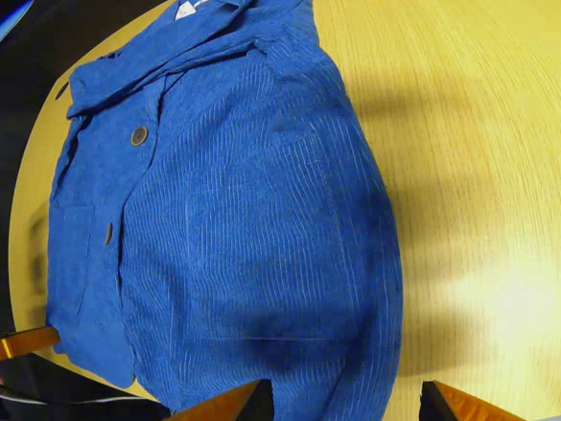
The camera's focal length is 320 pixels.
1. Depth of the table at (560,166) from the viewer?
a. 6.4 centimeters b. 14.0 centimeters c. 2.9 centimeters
b.
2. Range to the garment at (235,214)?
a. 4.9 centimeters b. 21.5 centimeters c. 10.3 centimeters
b.
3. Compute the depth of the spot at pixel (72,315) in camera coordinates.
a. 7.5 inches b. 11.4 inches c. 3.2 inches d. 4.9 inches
b.
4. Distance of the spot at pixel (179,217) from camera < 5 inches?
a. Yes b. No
b.
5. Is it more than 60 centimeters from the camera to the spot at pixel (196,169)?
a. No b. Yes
a.
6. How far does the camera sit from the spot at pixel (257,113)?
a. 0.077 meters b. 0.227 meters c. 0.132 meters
b.
